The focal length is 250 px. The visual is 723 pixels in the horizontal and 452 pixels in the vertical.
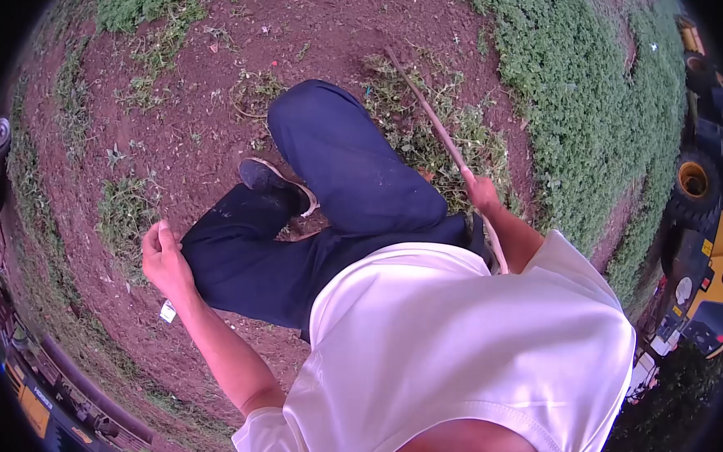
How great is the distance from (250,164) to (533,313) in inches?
29.11

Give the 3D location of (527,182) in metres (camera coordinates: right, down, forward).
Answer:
(0.718, -0.191, 0.912)

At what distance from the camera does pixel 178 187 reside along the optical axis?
0.707 m

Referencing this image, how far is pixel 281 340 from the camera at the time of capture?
1.073 m

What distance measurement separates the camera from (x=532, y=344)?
5.51 inches

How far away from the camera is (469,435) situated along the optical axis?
0.116 metres

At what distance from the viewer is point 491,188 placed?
55.6 centimetres

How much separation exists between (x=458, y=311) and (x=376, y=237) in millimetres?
228

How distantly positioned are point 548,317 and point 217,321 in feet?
1.368

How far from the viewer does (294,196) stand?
0.686m

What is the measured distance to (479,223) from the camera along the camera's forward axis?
450mm

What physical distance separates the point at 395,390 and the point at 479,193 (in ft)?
1.664

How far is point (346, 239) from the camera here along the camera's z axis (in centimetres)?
44.8

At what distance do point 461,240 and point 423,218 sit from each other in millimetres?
109

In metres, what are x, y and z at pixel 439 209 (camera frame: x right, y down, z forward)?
(0.135, -0.029, 0.423)

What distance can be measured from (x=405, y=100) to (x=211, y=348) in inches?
29.39

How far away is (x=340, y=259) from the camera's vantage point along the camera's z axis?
41.3cm

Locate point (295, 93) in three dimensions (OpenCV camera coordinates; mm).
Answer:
(-92, -185, 310)
